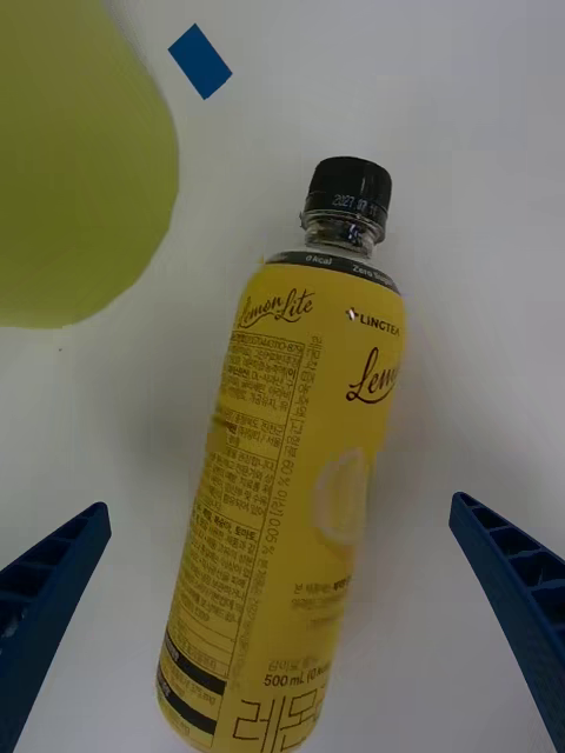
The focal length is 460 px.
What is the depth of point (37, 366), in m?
0.250
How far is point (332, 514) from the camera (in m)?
0.147
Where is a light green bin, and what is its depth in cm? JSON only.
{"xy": [71, 165], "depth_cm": 16.1}
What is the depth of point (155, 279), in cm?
23.2
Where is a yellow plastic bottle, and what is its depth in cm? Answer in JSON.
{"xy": [296, 493], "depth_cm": 14.4}
